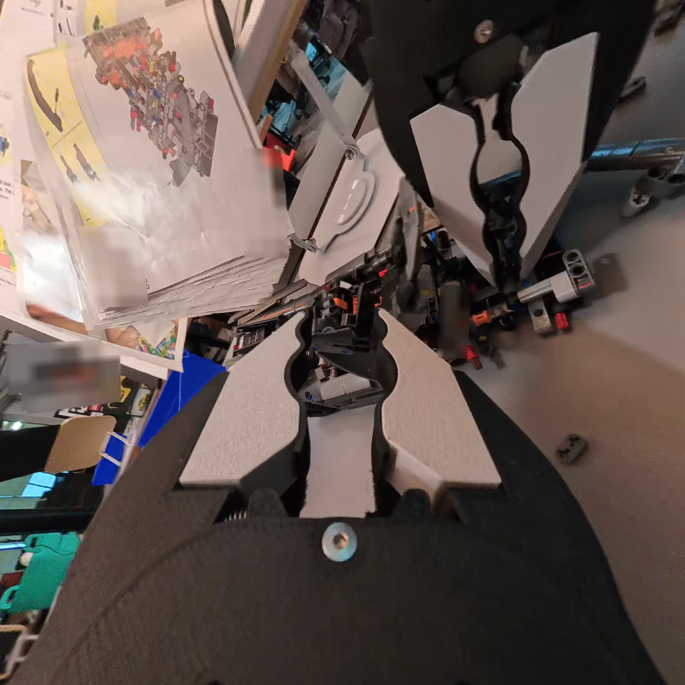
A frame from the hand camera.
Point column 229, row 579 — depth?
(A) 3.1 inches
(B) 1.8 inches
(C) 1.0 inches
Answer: (B)
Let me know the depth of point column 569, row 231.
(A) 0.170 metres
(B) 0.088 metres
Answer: (A)
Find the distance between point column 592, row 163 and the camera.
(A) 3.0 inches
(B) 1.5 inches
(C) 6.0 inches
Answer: (C)
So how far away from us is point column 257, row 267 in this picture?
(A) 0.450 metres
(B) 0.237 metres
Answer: (B)
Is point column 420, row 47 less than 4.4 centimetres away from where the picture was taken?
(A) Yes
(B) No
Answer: (B)
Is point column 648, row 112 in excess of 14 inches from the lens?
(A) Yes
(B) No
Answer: (B)
